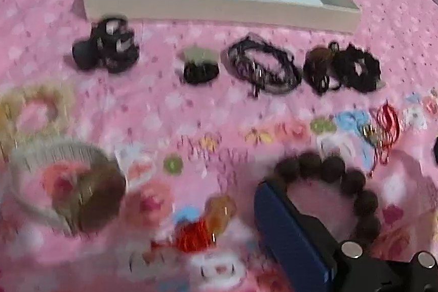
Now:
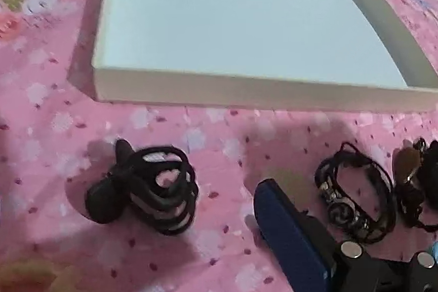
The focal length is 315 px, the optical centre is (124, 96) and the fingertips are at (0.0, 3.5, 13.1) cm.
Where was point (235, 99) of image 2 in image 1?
[173, 13]
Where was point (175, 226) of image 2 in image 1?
[125, 65]
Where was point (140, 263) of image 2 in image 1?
[103, 88]
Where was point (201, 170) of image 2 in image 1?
[148, 47]
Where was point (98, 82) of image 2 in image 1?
[87, 7]
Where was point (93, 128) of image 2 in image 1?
[83, 32]
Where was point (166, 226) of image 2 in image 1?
[118, 64]
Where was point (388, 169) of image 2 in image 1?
[298, 57]
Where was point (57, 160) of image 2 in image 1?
[60, 47]
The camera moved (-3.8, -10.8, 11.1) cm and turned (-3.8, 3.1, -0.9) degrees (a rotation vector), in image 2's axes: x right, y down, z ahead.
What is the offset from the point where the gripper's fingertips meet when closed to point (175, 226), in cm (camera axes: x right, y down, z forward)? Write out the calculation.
In image 1: (125, 65)
Lens distortion: large, but it mostly cancels out here
Without the rotation = (125, 65) rotated by (3.8, -3.1, 0.9) degrees = (109, 44)
Shift in y = 44 - 226 = -182 px
Pixels from centre = 44 - 96 = -52 px
Depth = (focal length * move down - pixels from centre * move ahead) / shift = (315 * (-10.8) - (-52) * 11.1) / (-182) = (-3402 - (-577.2)) / (-182) = -2824.8 / (-182) = 15.5 cm
Right of the camera ≈ 2.8 cm
Down from the camera ≈ 6.9 cm
Offset = (right, down, depth) - fingertips = (2.8, 6.9, 15.5) - (0.0, 3.5, 13.1) = (2.8, 3.4, 2.4) cm
Is that point where the fingertips would close? no
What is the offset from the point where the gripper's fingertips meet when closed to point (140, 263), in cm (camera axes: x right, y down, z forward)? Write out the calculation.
In image 1: (103, 88)
Lens distortion: too large to triangulate
Estimated depth ≈ 14.3 cm
Right of the camera ≈ 0.8 cm
Down from the camera ≈ 8.4 cm
Offset = (right, down, depth) - fingertips = (0.8, 8.4, 14.3) - (0.0, 3.5, 13.1) = (0.8, 4.9, 1.2) cm
Is that point where the fingertips would close? no
